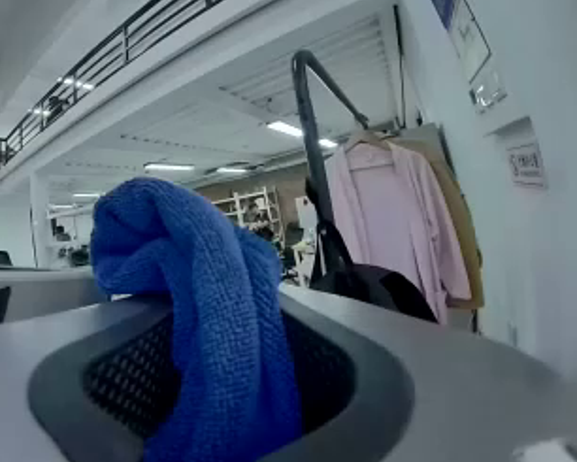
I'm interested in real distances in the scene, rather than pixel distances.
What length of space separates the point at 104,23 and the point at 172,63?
217.9 cm

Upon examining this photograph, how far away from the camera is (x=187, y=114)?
10.246 ft

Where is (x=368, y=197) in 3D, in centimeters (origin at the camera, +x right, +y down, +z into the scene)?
(30.7, -12.1, 109.6)

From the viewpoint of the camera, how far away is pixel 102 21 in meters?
2.710

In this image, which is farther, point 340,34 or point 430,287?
point 340,34

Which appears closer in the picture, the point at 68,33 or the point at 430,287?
the point at 430,287

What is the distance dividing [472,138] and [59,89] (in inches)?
207.06

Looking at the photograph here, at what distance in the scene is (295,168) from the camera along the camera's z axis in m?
5.361

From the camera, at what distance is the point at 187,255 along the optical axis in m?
0.079

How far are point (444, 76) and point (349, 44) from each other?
169.5 centimetres

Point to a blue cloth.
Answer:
[197,366]

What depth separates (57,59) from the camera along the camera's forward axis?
326.9 cm

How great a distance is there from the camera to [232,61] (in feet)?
5.995

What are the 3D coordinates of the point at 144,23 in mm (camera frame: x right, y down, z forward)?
(-1528, -2186, 2252)

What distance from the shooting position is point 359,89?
148.73 inches

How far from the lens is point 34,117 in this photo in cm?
359.5

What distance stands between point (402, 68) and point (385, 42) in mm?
506

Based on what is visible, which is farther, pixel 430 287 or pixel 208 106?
pixel 208 106
